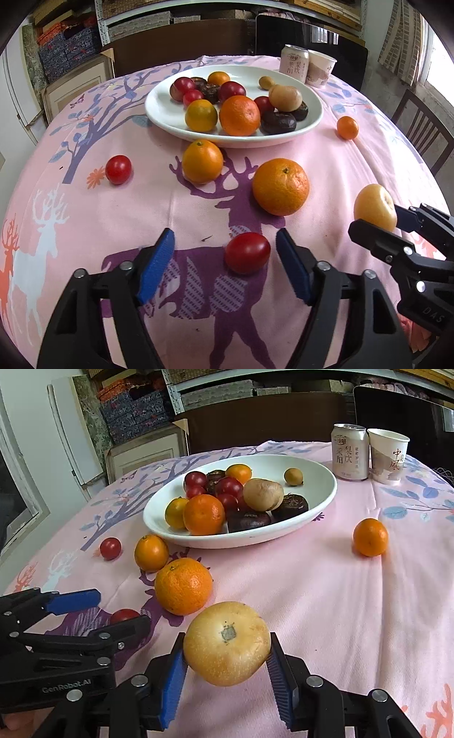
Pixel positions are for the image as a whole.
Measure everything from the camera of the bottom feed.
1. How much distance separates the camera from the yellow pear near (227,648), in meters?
0.092 m
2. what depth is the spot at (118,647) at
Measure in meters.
0.117 m
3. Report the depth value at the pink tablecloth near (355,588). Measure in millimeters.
164 mm
